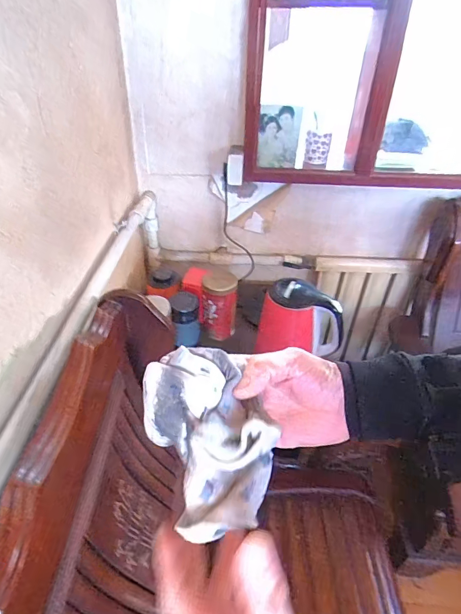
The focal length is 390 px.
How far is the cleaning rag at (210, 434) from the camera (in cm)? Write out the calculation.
Endpoints: (185, 346), (242, 529)
True size ≈ 15.2 cm
Size in pixels = √((242 - 185)² + (529 - 346)²) = 192 px
Depth = focal length · true size / size in pixels = 390 · 15.2 / 192 = 30.9 cm
